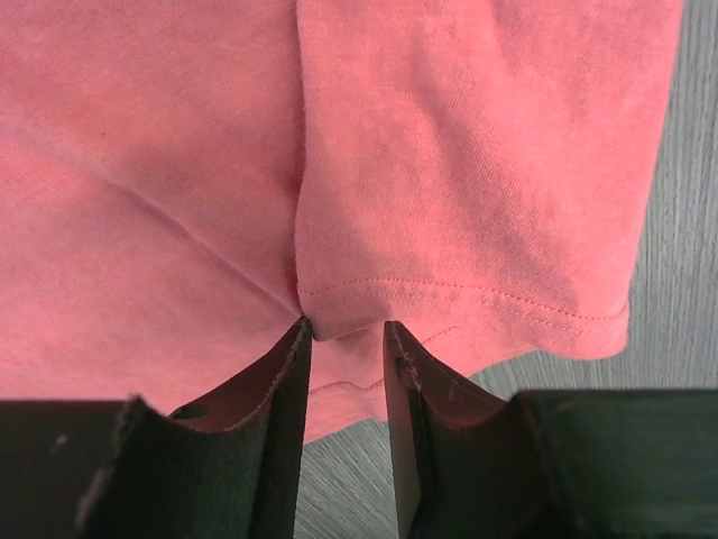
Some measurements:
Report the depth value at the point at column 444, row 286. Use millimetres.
140

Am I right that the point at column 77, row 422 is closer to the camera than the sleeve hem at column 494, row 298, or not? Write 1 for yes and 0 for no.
1

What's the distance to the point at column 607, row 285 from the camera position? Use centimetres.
14

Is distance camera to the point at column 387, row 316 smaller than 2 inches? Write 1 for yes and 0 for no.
0

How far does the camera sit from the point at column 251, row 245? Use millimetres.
131

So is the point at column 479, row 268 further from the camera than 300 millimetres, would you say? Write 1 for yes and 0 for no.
0

